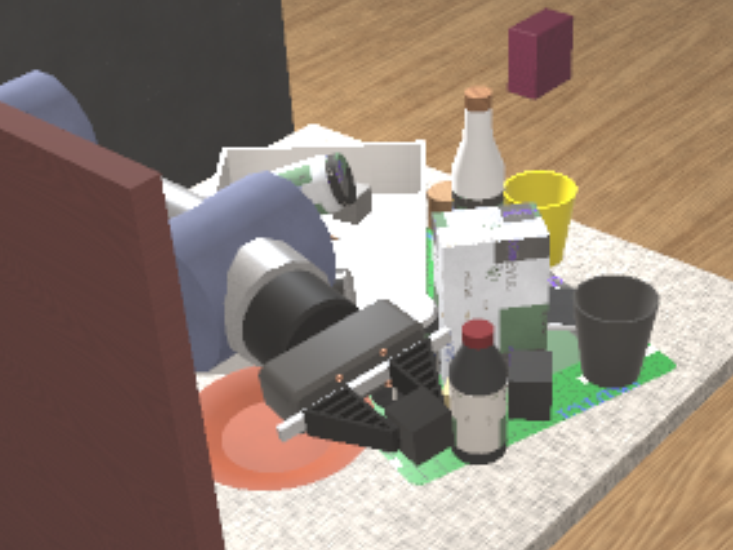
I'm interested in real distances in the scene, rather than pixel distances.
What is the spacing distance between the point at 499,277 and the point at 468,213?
74mm

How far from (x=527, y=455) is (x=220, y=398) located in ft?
1.063

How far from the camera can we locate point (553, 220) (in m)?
1.480

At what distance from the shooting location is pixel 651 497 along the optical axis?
236.3cm

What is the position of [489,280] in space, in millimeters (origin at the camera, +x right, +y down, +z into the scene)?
(121, 5, 1266)

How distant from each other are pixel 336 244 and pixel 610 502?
1015 millimetres

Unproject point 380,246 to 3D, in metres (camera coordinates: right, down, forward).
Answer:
(0.018, -0.035, 1.584)

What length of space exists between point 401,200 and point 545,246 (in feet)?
1.466

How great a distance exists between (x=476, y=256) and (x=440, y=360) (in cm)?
15.5

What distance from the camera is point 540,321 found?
4.269 ft

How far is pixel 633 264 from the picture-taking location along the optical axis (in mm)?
1524

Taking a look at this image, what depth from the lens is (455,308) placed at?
1.280 meters

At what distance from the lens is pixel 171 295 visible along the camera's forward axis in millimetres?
683

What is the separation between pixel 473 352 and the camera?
1.188 metres

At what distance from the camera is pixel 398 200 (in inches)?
65.96

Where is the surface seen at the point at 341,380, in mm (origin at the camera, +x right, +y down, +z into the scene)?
(-15, 64, 780)

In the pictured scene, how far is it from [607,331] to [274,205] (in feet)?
1.675

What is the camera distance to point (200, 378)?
138.8 cm
